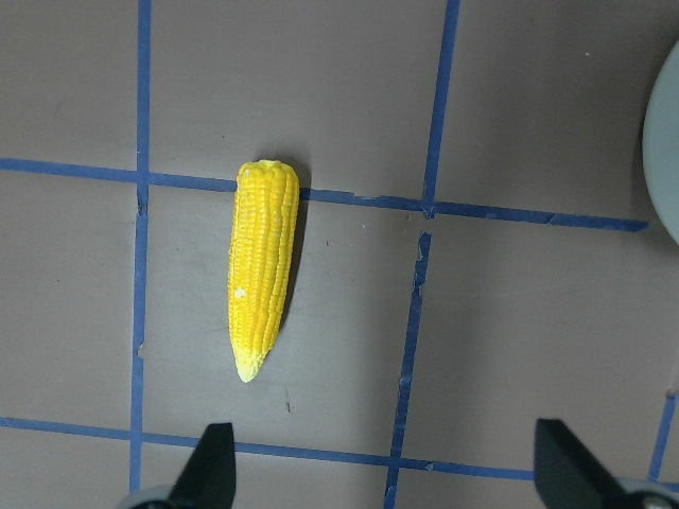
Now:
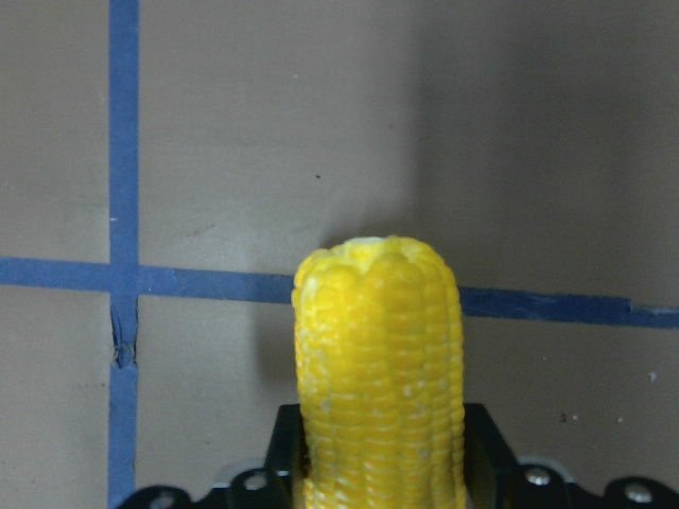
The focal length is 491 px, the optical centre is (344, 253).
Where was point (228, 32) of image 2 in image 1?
[186, 74]
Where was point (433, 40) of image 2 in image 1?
[270, 80]
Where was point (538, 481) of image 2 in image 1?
on the gripper
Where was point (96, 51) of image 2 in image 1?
[131, 80]
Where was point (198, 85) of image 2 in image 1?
[173, 96]
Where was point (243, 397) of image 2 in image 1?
[192, 230]
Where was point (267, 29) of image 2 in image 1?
[202, 73]
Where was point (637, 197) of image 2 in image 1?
[356, 149]
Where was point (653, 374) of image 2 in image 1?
[365, 225]
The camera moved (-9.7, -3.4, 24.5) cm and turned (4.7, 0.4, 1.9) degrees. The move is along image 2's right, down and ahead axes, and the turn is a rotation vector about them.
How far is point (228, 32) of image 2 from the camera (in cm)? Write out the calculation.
In image 1: (186, 74)
Lens distortion: small
Corrected for the turn = (186, 74) rotated by (-4.7, -0.4, -1.9) degrees = (181, 123)
Parallax in y = 123 − 32 = 91 px
Pixels from centre = 123 − 253 = -130 px
Depth = (focal length × move down − pixels from centre × move ahead) / parallax = (491 × (-3.4) − (-130) × 24.5) / 91 = (-1669.4 − (-3185)) / 91 = 1515.6 / 91 = 16.7 cm
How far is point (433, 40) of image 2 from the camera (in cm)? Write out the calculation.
In image 1: (270, 80)
Lens distortion: small
Corrected for the turn = (270, 80) rotated by (-4.7, -0.4, -1.9) degrees = (263, 126)
Parallax in x = 263 − 433 = -170 px
Pixels from centre = 263 − 344 = -81 px
Depth = (focal length × move right − pixels from centre × move ahead) / parallax = (491 × (-9.7) − (-81) × 24.5) / (-170) = (-4762.7 − (-1984.5)) / (-170) = -2778.2 / (-170) = 16.3 cm
